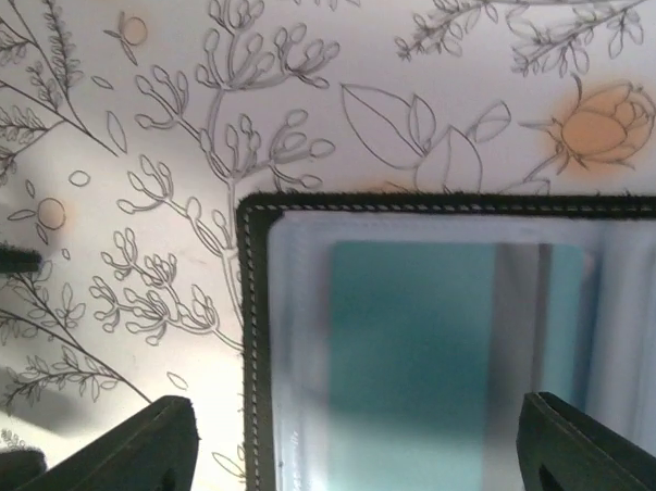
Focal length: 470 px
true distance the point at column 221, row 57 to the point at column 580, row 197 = 0.09 meters
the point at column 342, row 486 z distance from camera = 0.12 meters
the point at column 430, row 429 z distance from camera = 0.11 meters
